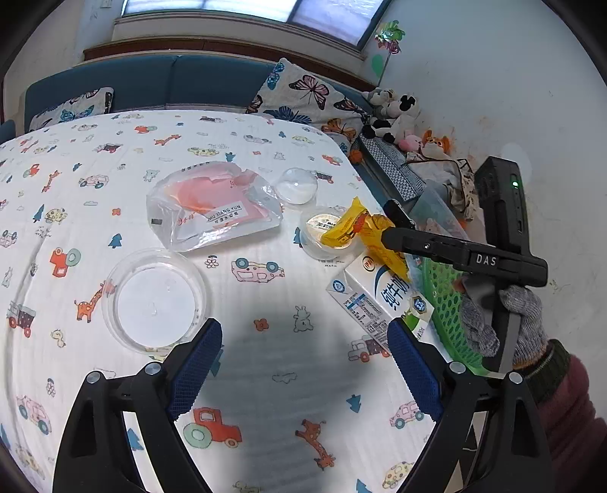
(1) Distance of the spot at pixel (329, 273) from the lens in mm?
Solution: I'd estimate 261 mm.
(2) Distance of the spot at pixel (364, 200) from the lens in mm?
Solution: I'd estimate 384 mm.
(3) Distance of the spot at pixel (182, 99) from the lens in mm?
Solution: I'd estimate 829 mm.
